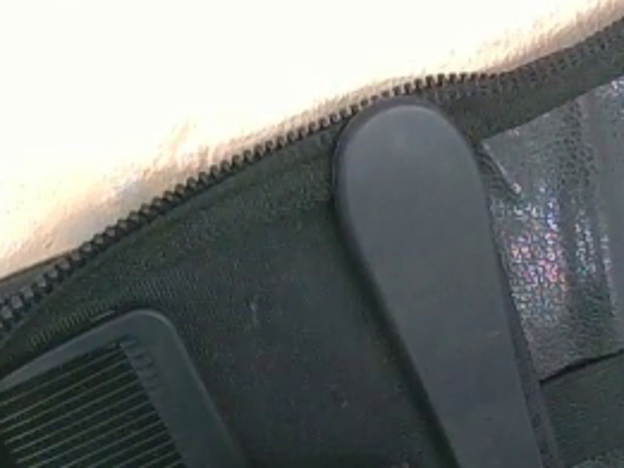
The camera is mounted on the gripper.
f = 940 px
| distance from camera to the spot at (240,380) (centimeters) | 13.6 |
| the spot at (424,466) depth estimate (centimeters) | 14.3 |
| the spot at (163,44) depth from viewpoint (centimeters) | 13.2 |
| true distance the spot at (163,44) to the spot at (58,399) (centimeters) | 5.0 |
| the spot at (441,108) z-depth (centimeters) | 13.2 |
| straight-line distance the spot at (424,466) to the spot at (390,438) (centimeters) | 0.7 |
